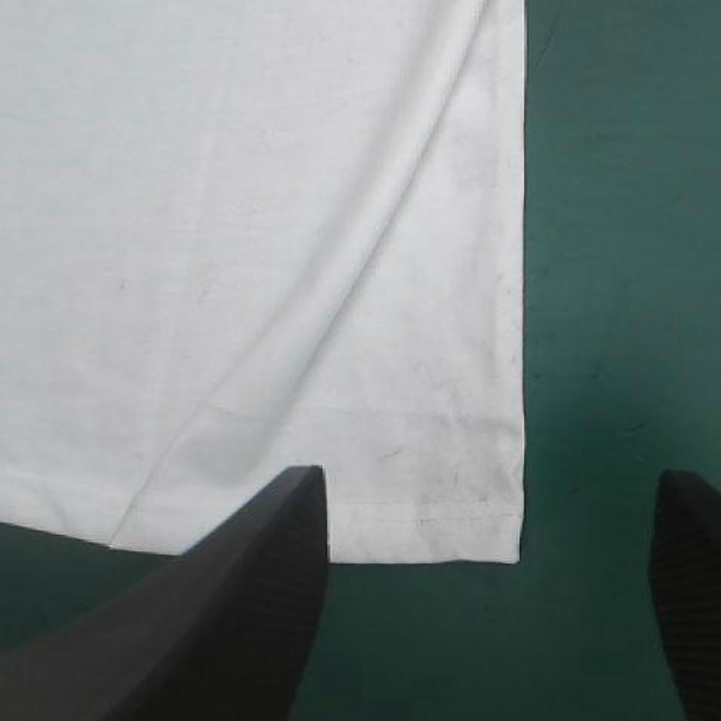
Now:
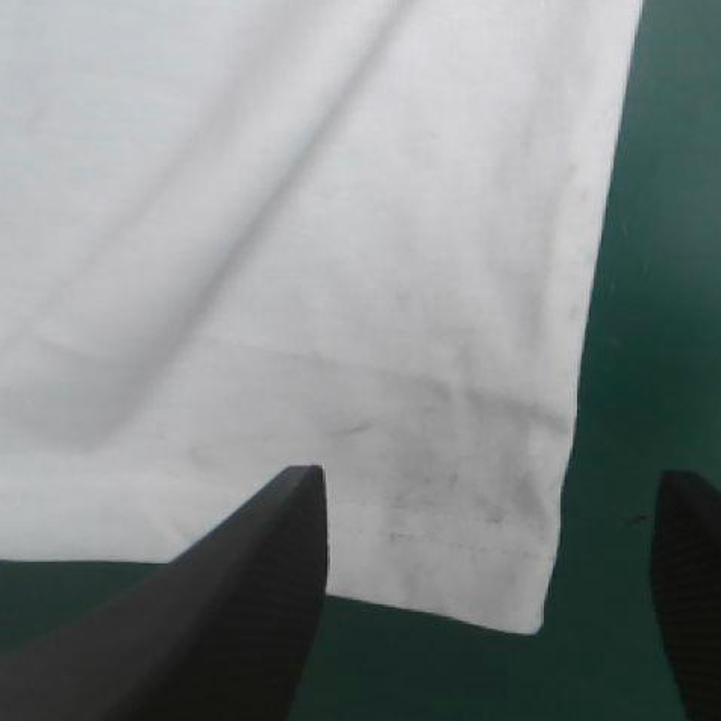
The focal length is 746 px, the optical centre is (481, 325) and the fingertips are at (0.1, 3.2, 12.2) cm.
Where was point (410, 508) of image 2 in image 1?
[431, 501]
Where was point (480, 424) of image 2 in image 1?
[469, 438]
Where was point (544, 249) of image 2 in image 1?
[491, 325]
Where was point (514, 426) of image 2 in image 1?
[488, 436]
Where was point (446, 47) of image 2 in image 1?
[425, 224]
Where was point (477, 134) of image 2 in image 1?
[447, 266]
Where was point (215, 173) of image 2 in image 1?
[305, 307]
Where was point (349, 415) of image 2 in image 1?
[390, 445]
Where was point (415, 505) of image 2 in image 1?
[434, 498]
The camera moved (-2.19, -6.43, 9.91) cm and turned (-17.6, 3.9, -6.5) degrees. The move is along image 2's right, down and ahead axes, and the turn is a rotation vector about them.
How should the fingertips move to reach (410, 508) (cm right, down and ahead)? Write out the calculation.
Match in image 1: (431, 501)
Lens distortion: small
With the camera's turn undone = (431, 501) rotated by (17.6, -3.9, 6.5) degrees = (375, 260)
Parallax in y = 260 - 508 = -248 px
Pixels from centre = 260 - 325 = -65 px
Depth = (focal length * move down - pixels from centre * move ahead) / parallax = (746 * (-6.43) - (-65) * 9.91) / (-248) = (-4796.78 - (-644.15)) / (-248) = -4152.63 / (-248) = 16.7 cm
Right of the camera = (x - centre x) * depth / focal length = (410 - 481) * 16.7 / 746 = -1.6 cm
Down from the camera = (y - centre y) * depth / focal length = (508 - 325) * 16.7 / 746 = 4.1 cm
Offset = (right, down, depth) - fingertips = (-1.6, 4.1, 16.7) - (0.1, 3.2, 12.2) = (-1.7, 0.9, 4.5) cm
Is that point where the fingertips would close? no
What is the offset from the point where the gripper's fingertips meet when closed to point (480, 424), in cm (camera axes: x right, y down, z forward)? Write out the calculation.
Match in image 1: (469, 438)
Lens distortion: small
With the camera's turn undone = (469, 438) rotated by (17.6, -3.9, 6.5) degrees = (418, 202)
Parallax in y = 202 - 424 = -222 px
Pixels from centre = 202 - 325 = -123 px
Depth = (focal length * move down - pixels from centre * move ahead) / parallax = (746 * (-6.43) - (-123) * 9.91) / (-222) = (-4796.78 - (-1218.93)) / (-222) = -3577.85 / (-222) = 16.1 cm
Right of the camera = (x - centre x) * depth / focal length = (480 - 481) * 16.1 / 746 = 0.0 cm
Down from the camera = (y - centre y) * depth / focal length = (424 - 325) * 16.1 / 746 = 2.1 cm
Offset = (right, down, depth) - fingertips = (0.0, 2.1, 16.1) - (0.1, 3.2, 12.2) = (-0.1, -1.1, 3.9) cm
Is that point where the fingertips would close? no
